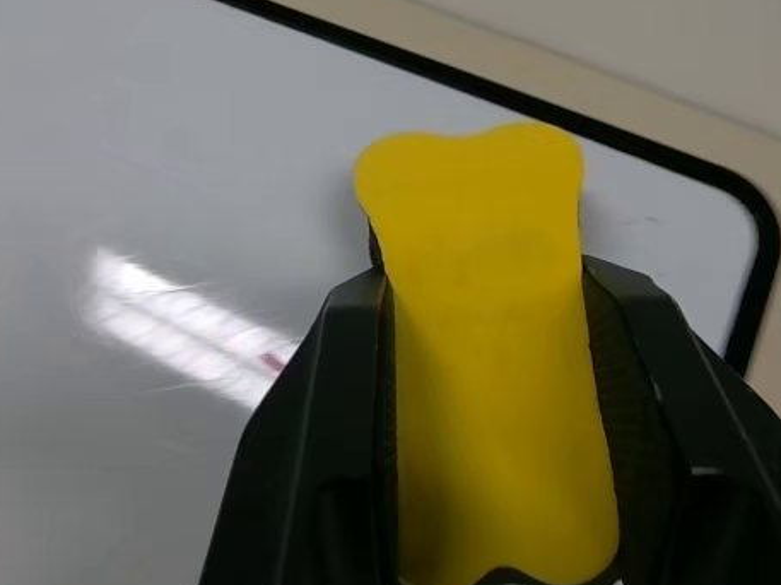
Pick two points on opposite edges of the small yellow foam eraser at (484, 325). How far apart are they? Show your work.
Actual span ≈ 6.1 cm
Endpoints: (464, 136), (510, 568)
Span in the image = sqrt((510 - 464)^2 + (568 - 136)^2) = 434 px
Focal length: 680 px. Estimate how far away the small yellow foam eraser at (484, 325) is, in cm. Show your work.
Depth = focal length * actual span / span in the image = 680 * 6.1 / 434 = 9.6 cm
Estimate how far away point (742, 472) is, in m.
0.062
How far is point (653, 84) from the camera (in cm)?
14.0
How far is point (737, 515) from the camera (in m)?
0.062
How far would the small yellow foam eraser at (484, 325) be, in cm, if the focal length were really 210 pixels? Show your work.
Depth = focal length * actual span / span in the image = 210 * 6.1 / 434 = 3.0 cm
